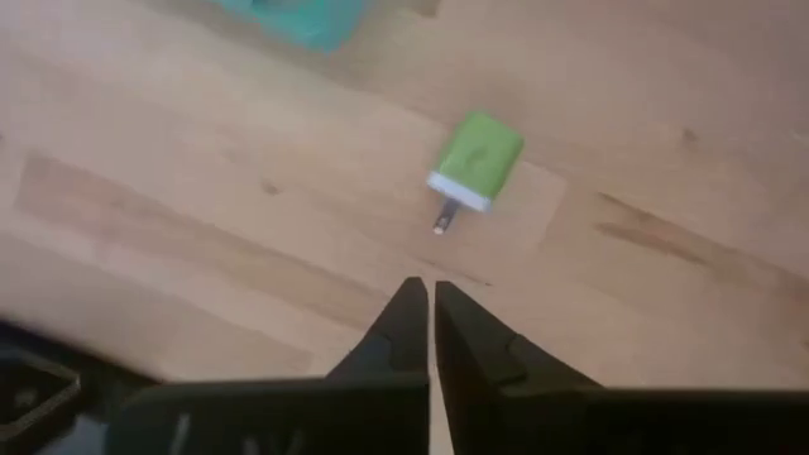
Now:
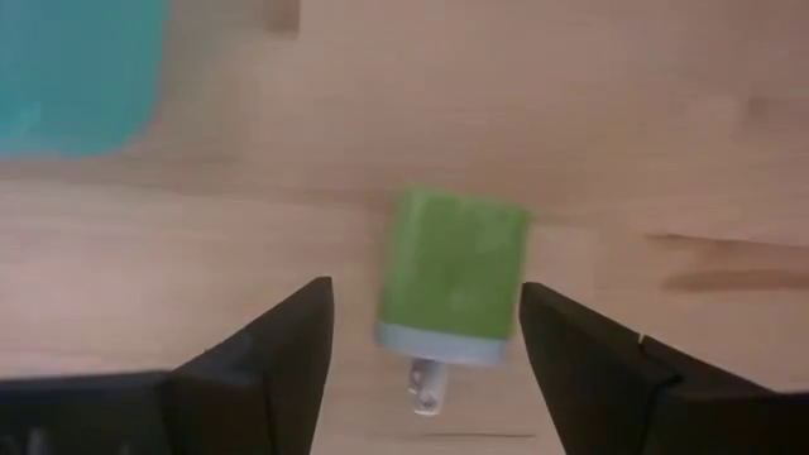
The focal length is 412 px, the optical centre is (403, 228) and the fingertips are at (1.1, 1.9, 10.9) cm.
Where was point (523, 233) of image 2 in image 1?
[518, 151]
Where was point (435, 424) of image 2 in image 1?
[439, 251]
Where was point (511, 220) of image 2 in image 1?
[513, 140]
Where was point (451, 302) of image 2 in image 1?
[471, 170]
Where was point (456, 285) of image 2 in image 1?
[477, 161]
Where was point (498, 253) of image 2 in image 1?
[501, 152]
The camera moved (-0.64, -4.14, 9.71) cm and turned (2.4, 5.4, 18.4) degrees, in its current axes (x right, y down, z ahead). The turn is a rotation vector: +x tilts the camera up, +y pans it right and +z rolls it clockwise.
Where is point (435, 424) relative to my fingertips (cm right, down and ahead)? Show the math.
Same point in image 1: (439, 251)
Lens distortion: small
With the camera's turn undone = (439, 251) rotated by (-2.4, -5.4, -18.4) degrees = (409, 262)
Parallax in y = 262 - 424 = -162 px
Pixels from centre = 262 - 228 = 34 px
Depth = (focal length × move down - pixels from centre × move ahead) / parallax = (412 × (-4.14) - 34 × 9.71) / (-162) = (-1705.68 - 330.14) / (-162) = -2035.82 / (-162) = 12.6 cm
Right of the camera = (x - centre x) × depth / focal length = (435 - 403) × 12.6 / 412 = 1.0 cm
Down from the camera = (y - centre y) × depth / focal length = (424 - 228) × 12.6 / 412 = 6.0 cm
From the fingertips = (right, down, depth) - fingertips = (1.0, 6.0, 12.6) - (1.1, 1.9, 10.9) = (-0.1, 4.1, 1.7) cm
Between the fingers? no
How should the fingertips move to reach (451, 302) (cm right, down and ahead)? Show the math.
Same point in image 1: (471, 170)
Lens distortion: small
With the camera's turn undone = (471, 170) rotated by (-2.4, -5.4, -18.4) degrees = (413, 176)
Parallax in y = 176 - 302 = -126 px
Pixels from centre = 176 - 228 = -52 px
Depth = (focal length × move down - pixels from centre × move ahead) / parallax = (412 × (-4.14) - (-52) × 9.71) / (-126) = (-1705.68 - (-504.92)) / (-126) = -1200.76 / (-126) = 9.5 cm
Right of the camera = (x - centre x) × depth / focal length = (451 - 403) × 9.5 / 412 = 1.1 cm
Down from the camera = (y - centre y) × depth / focal length = (302 - 228) × 9.5 / 412 = 1.7 cm
From the fingertips = (right, down, depth) - fingertips = (1.1, 1.7, 9.5) - (1.1, 1.9, 10.9) = (0.0, -0.2, -1.4) cm
Between the fingers? yes
